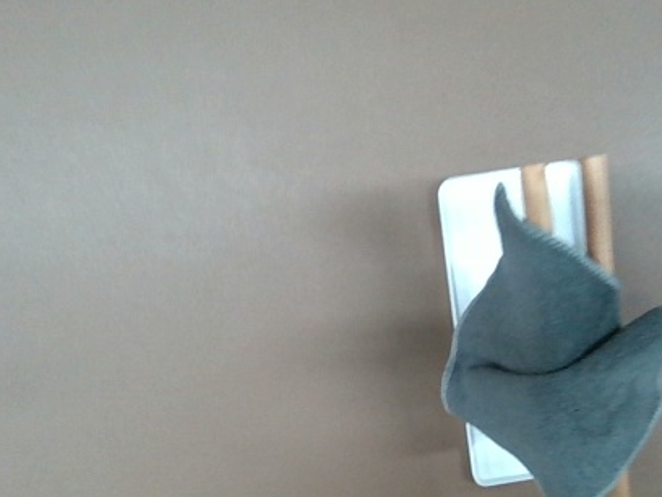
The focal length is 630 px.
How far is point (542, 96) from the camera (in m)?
0.46
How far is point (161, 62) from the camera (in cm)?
43.9
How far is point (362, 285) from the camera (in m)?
0.47
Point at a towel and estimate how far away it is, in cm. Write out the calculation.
Location: (547, 374)
Endpoints: (469, 306), (649, 431)
Span in the image = sqrt((649 - 469)**2 + (431 - 306)**2) = 219 px
Physical span ~ 13.6 cm
Distance from the camera = focal length * physical span / span in the image = 630 * 13.6 / 219 = 39.1 cm
